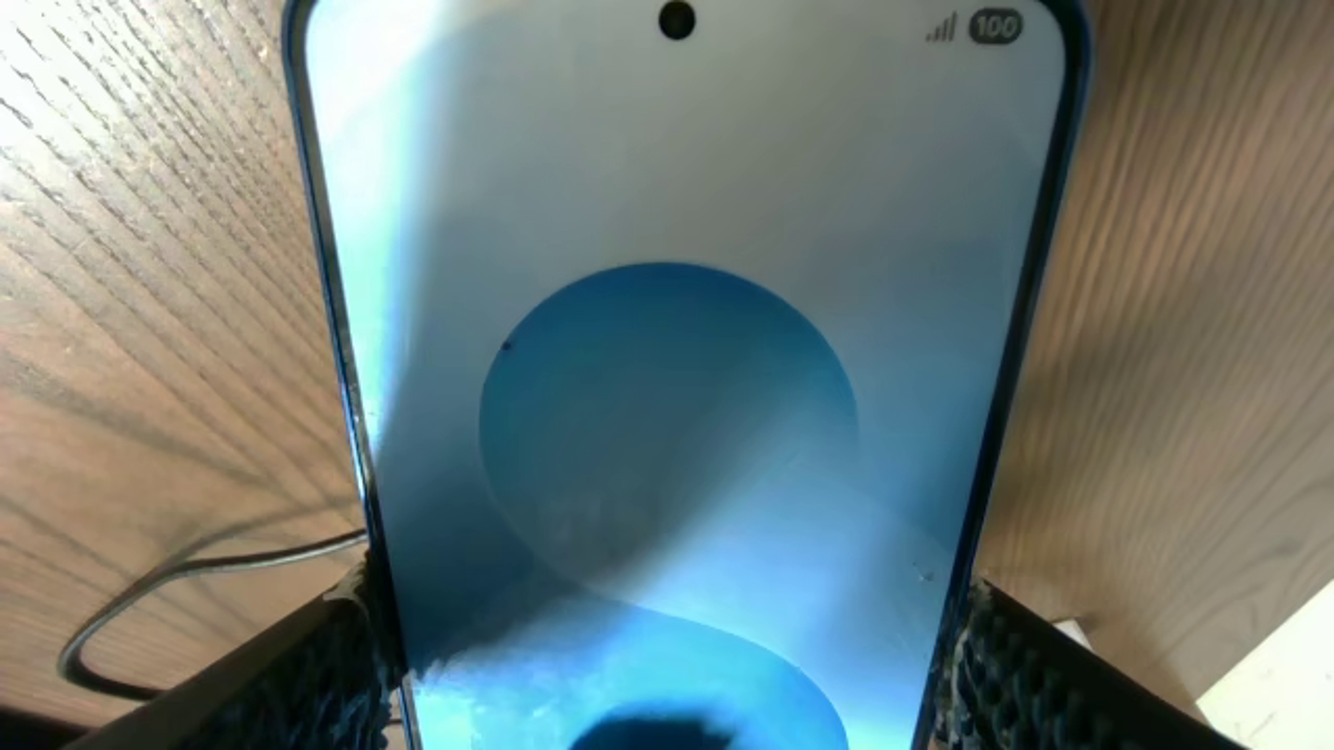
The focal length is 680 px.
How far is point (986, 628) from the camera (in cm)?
8.6
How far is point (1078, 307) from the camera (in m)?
0.223
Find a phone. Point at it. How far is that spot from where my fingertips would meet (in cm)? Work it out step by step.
Where the fingertips would meet: pixel (665, 615), depth ≈ 9.5 cm
Phone: pixel (682, 211), depth ≈ 7.0 cm
Ahead = object depth - fingertip depth = 7.0 - 9.5 = -2.5 cm
Right of the fingertips ≈ 0.2 cm
Down from the fingertips ≈ -5.1 cm
Straight-line distance = √(ahead² + right² + down²) = √((-2.5)² + 0.2² + (-5.1)²) = 5.7 cm
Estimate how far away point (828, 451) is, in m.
0.079
